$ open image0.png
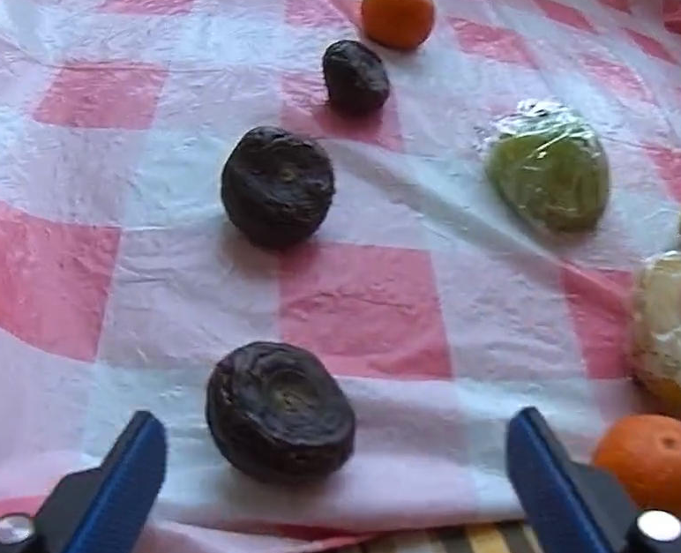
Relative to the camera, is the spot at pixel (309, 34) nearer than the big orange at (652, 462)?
no
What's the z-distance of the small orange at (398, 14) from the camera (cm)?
28 centimeters
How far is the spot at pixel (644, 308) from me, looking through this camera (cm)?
17 centimeters
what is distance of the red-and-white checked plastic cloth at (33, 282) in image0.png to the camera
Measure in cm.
16 centimeters
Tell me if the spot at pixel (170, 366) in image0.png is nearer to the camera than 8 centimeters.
no
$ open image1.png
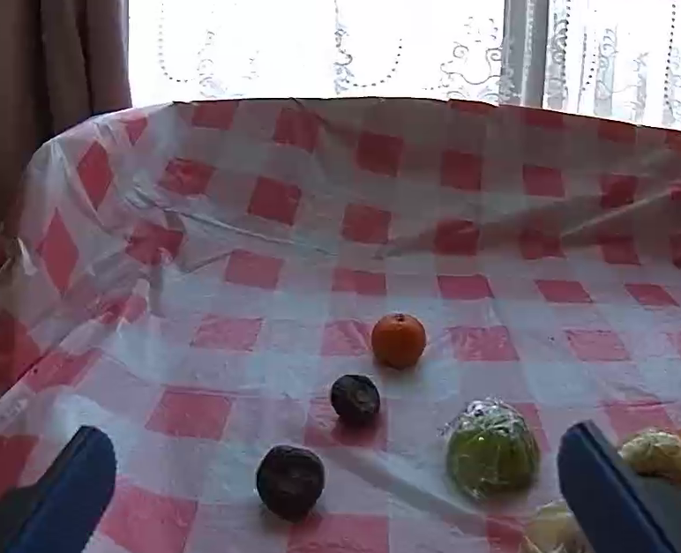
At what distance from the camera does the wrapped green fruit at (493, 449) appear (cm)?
31 centimeters
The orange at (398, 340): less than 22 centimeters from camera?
no
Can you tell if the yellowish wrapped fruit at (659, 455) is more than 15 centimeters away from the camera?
yes
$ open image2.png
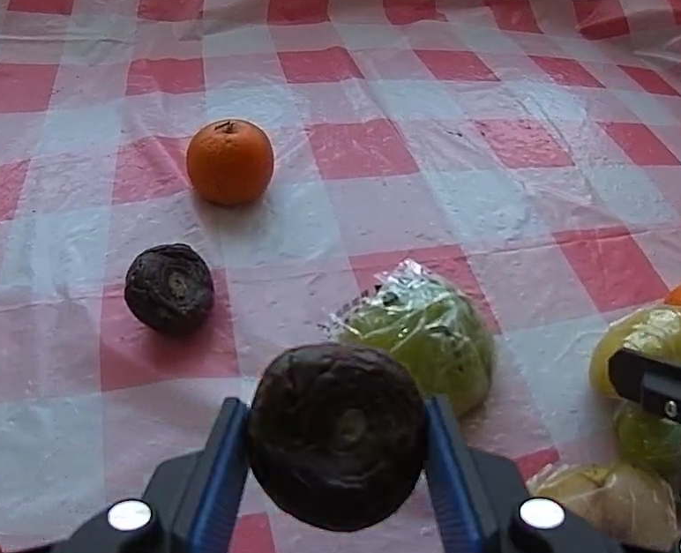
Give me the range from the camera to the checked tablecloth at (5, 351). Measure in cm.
20 centimeters
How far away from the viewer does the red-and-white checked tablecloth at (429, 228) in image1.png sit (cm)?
65 centimeters
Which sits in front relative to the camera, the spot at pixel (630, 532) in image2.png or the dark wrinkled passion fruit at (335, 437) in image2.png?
the dark wrinkled passion fruit at (335, 437) in image2.png
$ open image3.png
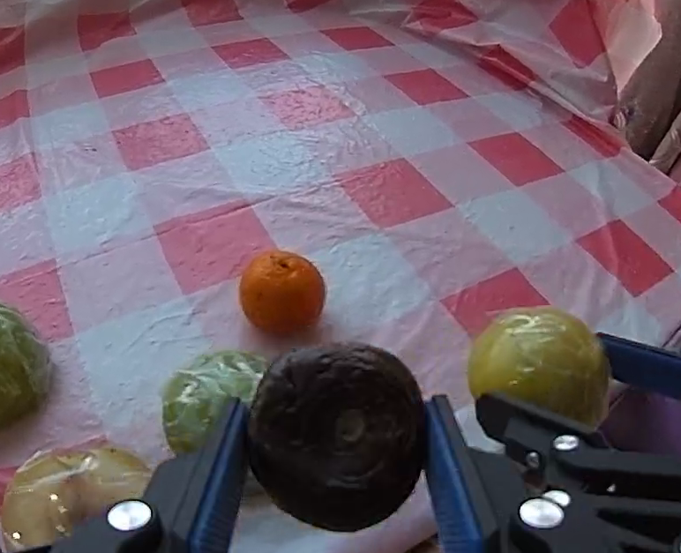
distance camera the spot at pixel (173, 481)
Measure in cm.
9 centimeters
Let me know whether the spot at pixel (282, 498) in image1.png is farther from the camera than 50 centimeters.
no
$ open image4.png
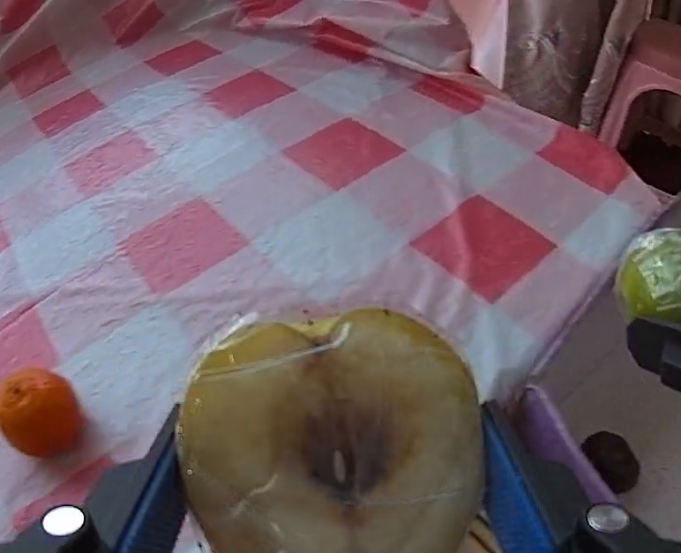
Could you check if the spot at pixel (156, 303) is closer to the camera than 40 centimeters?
yes
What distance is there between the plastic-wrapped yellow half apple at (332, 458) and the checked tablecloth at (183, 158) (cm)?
28 centimeters
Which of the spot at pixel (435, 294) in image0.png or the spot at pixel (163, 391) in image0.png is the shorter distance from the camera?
the spot at pixel (163, 391) in image0.png
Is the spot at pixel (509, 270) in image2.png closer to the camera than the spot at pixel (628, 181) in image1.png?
yes
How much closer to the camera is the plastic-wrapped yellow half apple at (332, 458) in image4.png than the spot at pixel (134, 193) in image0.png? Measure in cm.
10 centimeters
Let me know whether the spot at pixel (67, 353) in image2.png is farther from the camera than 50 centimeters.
no
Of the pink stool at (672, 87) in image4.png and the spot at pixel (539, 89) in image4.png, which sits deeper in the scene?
the spot at pixel (539, 89) in image4.png
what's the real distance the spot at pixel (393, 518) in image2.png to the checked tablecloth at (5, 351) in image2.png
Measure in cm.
17 centimeters
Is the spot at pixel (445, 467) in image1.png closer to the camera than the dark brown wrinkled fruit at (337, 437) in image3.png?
no
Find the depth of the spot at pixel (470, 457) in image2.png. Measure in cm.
9 centimeters
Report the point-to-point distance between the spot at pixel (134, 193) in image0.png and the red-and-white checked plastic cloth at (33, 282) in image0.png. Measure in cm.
6 centimeters
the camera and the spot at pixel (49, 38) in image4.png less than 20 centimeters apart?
no
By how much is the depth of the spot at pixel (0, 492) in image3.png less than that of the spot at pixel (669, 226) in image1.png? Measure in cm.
47 centimeters
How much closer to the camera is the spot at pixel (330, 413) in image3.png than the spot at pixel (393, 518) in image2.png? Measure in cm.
7 centimeters
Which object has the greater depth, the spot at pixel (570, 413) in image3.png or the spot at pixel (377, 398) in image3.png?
the spot at pixel (570, 413) in image3.png
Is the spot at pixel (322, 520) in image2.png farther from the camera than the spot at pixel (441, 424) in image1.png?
no
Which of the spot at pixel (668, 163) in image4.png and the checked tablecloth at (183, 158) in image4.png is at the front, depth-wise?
the checked tablecloth at (183, 158) in image4.png
